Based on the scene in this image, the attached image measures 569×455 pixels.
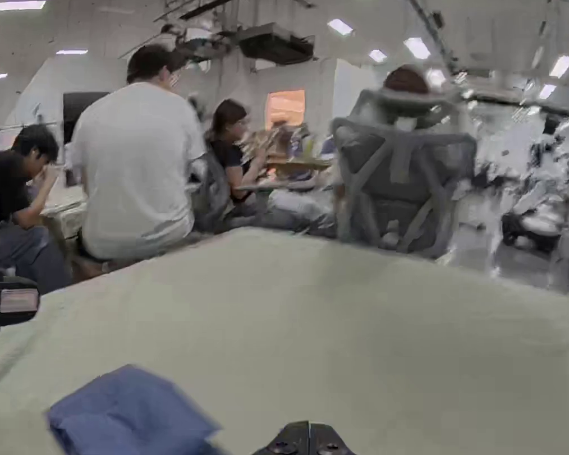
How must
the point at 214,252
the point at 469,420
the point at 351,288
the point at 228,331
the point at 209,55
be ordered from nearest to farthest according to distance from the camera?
the point at 469,420
the point at 228,331
the point at 351,288
the point at 214,252
the point at 209,55

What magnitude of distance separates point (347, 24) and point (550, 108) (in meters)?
4.825

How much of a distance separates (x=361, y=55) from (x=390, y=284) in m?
7.518

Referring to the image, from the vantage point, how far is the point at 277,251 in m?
1.066

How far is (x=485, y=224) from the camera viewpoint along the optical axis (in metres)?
3.894

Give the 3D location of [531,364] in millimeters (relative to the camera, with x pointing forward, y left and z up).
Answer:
(424, -449, -232)

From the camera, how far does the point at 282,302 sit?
0.696 m

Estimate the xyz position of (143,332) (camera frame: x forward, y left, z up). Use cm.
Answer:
(56.5, 28.0, -19.5)

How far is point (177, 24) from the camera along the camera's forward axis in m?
6.019

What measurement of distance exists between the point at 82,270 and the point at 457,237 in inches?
138.58

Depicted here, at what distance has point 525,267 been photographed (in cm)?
232.2

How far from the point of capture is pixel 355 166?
1.141 meters

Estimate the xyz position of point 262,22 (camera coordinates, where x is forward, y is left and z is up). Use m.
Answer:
(6.557, 0.590, 4.779)

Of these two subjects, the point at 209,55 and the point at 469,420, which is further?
the point at 209,55

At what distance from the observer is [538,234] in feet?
8.962

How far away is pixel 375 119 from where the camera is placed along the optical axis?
100.7cm

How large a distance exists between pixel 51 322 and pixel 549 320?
117.9 centimetres

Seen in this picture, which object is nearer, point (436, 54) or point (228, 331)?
point (228, 331)

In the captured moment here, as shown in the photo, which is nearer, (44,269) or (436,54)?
(44,269)

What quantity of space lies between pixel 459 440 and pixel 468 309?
410 mm

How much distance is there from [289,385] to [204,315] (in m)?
0.282

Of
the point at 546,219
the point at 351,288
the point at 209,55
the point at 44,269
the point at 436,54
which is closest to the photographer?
the point at 351,288

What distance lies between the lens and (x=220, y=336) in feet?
1.823
